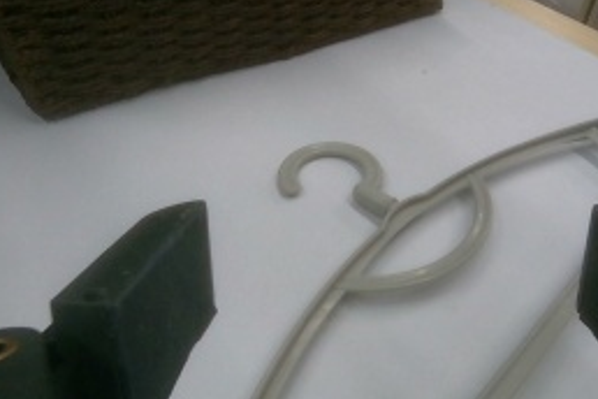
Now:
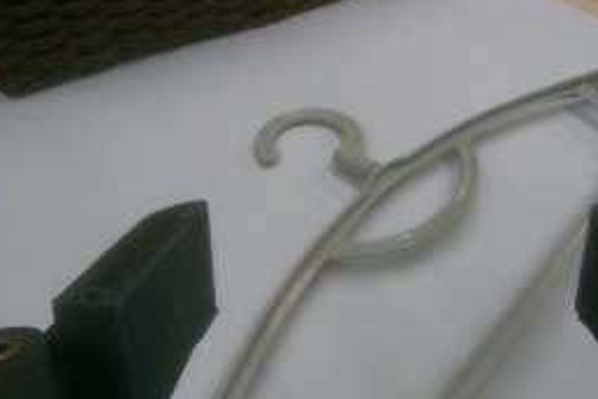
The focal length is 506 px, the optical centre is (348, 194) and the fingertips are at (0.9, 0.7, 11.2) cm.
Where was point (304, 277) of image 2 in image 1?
[324, 309]
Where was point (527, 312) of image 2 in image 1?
[537, 349]
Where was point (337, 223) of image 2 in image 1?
[356, 257]
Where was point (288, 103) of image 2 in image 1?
[311, 136]
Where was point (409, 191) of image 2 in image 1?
[425, 227]
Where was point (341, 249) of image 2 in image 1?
[360, 282]
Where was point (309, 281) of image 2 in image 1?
[328, 313]
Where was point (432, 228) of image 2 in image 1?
[447, 264]
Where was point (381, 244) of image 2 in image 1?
[398, 279]
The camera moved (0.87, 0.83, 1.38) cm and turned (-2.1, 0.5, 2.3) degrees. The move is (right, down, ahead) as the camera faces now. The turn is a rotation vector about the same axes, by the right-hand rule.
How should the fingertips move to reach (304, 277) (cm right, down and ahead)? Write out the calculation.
Same point in image 1: (324, 309)
Lens distortion: small
Without the rotation = (324, 309) rotated by (2.1, -0.5, -2.3) degrees = (324, 291)
Shift in x = 324 − 304 = 20 px
Pixels from centre = 324 − 348 = -24 px
Depth = (focal length × move right − pixels from centre × move ahead) ÷ shift = (506 × 0.87 − (-24) × 1.38) ÷ 20 = (440.22 − (-33.12)) ÷ 20 = 473.34 ÷ 20 = 23.7 cm
Right of the camera = (x − centre x) × depth ÷ focal length = (304 − 348) × 23.7 ÷ 506 = -2.1 cm
Down from the camera = (y − centre y) × depth ÷ focal length = (277 − 194) × 23.7 ÷ 506 = 3.9 cm
From the fingertips = (right, down, depth) − fingertips = (-2.1, 3.9, 23.7) − (0.9, 0.7, 11.2) = (-3.0, 3.2, 12.5) cm
Between the fingers? no
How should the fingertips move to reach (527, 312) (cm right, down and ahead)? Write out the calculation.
Same point in image 1: (537, 349)
Lens distortion: small
Without the rotation = (537, 349) rotated by (2.1, -0.5, -2.3) degrees = (536, 321)
Shift in x = 536 − 527 = 9 px, too small to triangulate
Estimated depth ≈ 20.9 cm
Right of the camera = (x − centre x) × depth ÷ focal length = (527 − 348) × 20.9 ÷ 506 = 7.4 cm
Down from the camera = (y − centre y) × depth ÷ focal length = (312 − 194) × 20.9 ÷ 506 = 4.9 cm
From the fingertips = (right, down, depth) − fingertips = (7.4, 4.9, 20.9) − (0.9, 0.7, 11.2) = (6.5, 4.2, 9.7) cm
Between the fingers? no
